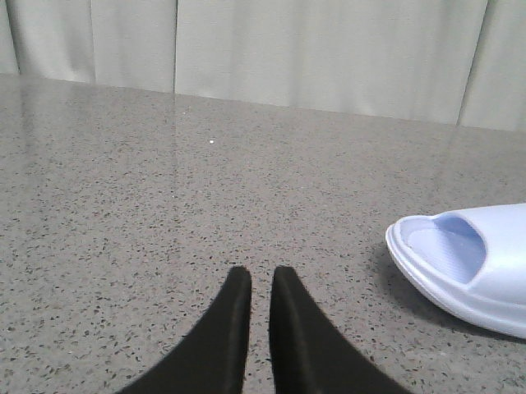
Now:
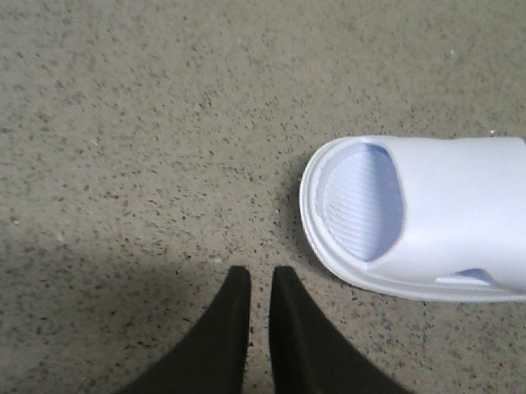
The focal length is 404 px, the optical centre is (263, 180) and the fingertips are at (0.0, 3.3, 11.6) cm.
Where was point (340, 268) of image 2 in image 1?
[443, 293]
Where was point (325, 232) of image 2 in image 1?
[418, 258]
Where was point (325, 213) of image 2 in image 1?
[413, 247]
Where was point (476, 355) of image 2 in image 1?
out of view
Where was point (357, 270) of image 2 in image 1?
[458, 291]
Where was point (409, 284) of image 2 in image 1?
[518, 307]
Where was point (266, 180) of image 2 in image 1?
[354, 257]
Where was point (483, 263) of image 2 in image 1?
out of view
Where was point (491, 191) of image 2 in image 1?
out of view
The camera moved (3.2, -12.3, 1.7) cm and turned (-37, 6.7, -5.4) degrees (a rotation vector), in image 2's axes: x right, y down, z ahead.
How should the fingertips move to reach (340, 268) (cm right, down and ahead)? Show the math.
In image 1: (443, 293)
Lens distortion: small
With the camera's turn undone = (443, 293) rotated by (37, -6.7, 5.4) degrees = (392, 38)
Shift in y = 38 - 268 = -230 px
Pixels from centre = 38 - 180 = -142 px
Depth = (focal length * move down - pixels from centre * move ahead) / shift = (404 * (-12.3) - (-142) * 1.7) / (-230) = (-4969.2 - (-241.4)) / (-230) = -4727.8 / (-230) = 20.6 cm
Right of the camera = (x - centre x) * depth / focal length = (340 - 263) * 20.6 / 404 = 3.9 cm
Down from the camera = (y - centre y) * depth / focal length = (268 - 180) * 20.6 / 404 = 4.5 cm
From the fingertips = (right, down, depth) - fingertips = (3.9, 4.5, 20.6) - (0.0, 3.3, 11.6) = (3.9, 1.2, 9.0) cm
Between the fingers? no
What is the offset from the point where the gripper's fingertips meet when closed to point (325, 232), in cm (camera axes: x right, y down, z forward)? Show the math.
In image 1: (418, 258)
Lens distortion: small
With the camera's turn undone = (418, 258) rotated by (37, -6.7, 5.4) degrees = (379, -2)
Shift in y = -2 - 232 = -234 px
Pixels from centre = -2 - 180 = -182 px
Depth = (focal length * move down - pixels from centre * move ahead) / shift = (404 * (-12.3) - (-182) * 1.7) / (-234) = (-4969.2 - (-309.4)) / (-234) = -4659.8 / (-234) = 19.9 cm
Right of the camera = (x - centre x) * depth / focal length = (325 - 263) * 19.9 / 404 = 3.1 cm
Down from the camera = (y - centre y) * depth / focal length = (232 - 180) * 19.9 / 404 = 2.6 cm
From the fingertips = (right, down, depth) - fingertips = (3.1, 2.6, 19.9) - (0.0, 3.3, 11.6) = (3.1, -0.7, 8.3) cm
Between the fingers? no
